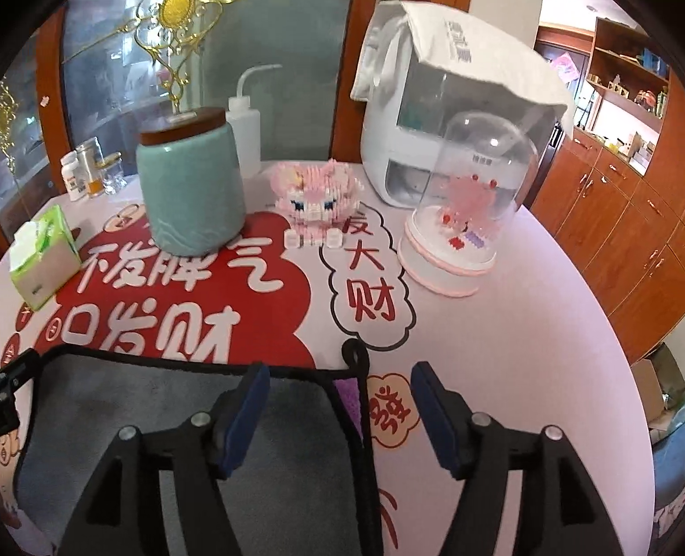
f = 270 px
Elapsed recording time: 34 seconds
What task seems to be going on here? Possibly handling items on a table
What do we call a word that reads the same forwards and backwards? A palindrome
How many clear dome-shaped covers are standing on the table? Just one
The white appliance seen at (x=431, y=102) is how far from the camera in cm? 24.6
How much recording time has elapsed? The elapsed recording time is 34 seconds.
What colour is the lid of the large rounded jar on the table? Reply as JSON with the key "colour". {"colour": "brown"}
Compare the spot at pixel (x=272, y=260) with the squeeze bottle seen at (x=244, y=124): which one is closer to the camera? spot at pixel (x=272, y=260)
